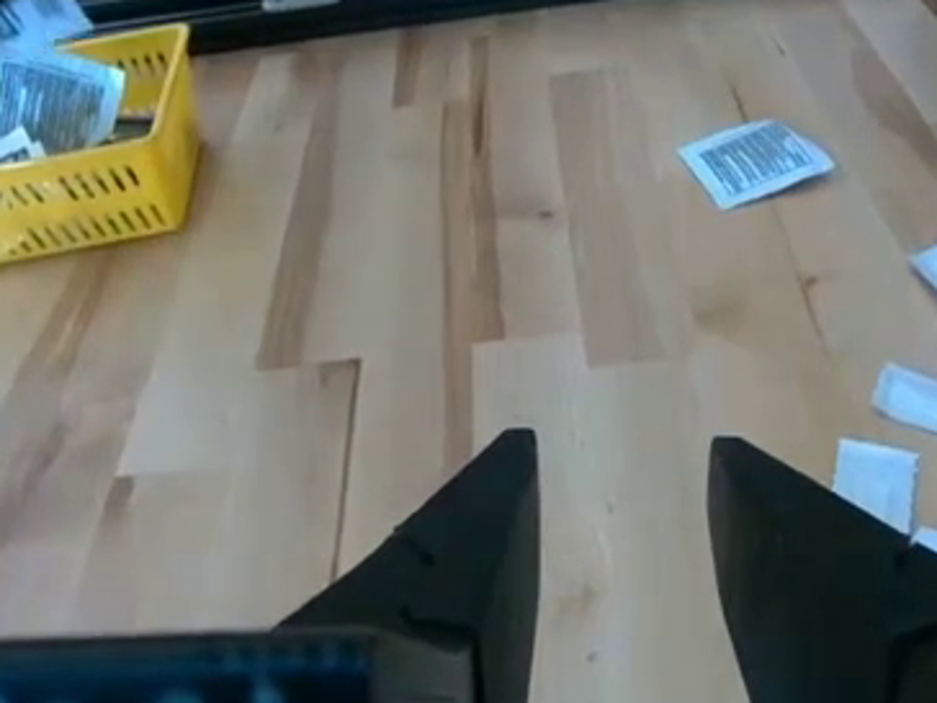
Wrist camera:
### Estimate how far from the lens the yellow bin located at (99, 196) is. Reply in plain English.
The distance between the lens and the yellow bin is 37.0 cm.

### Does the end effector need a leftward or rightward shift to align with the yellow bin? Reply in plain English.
To bring the tool in line with the yellow bin, nudge it left.

